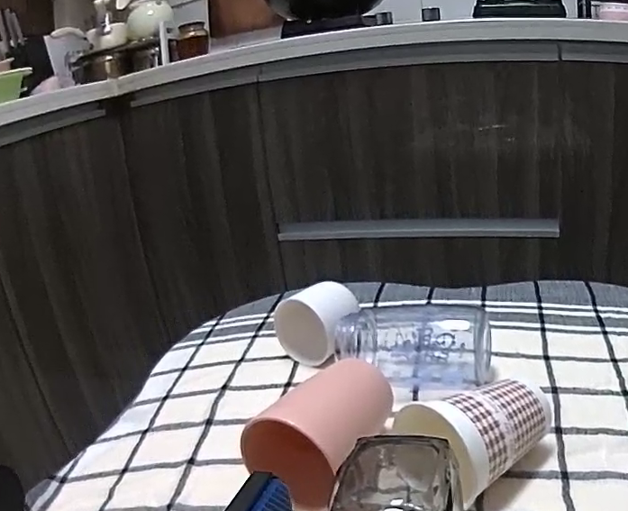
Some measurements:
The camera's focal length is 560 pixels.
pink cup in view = Yep.
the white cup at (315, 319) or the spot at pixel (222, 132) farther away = The spot at pixel (222, 132).
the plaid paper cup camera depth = 301 millimetres.
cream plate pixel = Cream plate not found.
